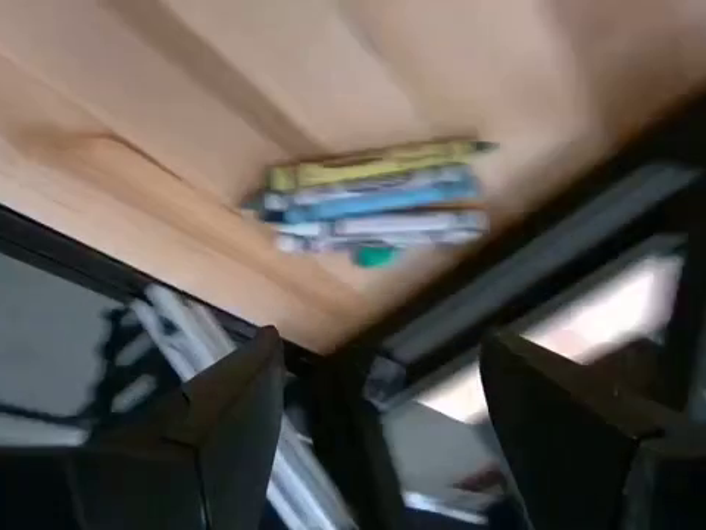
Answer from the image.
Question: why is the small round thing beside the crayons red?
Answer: it's not red, it's green

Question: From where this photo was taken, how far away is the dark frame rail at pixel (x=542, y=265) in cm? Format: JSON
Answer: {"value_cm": 24.4}

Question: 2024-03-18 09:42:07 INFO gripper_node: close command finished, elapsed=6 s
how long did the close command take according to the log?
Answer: 6 s

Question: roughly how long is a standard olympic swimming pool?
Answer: an olympic swimming pool is 50 meters long.

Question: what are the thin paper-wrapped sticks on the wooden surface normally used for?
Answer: they look like crayons, which are used for drawing and coloring.

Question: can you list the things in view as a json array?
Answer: ["crayons", "small green object", "wooden surface", "black frame", "gripper fingers"]

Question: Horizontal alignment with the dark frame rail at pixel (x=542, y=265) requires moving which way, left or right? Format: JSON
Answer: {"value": "right"}

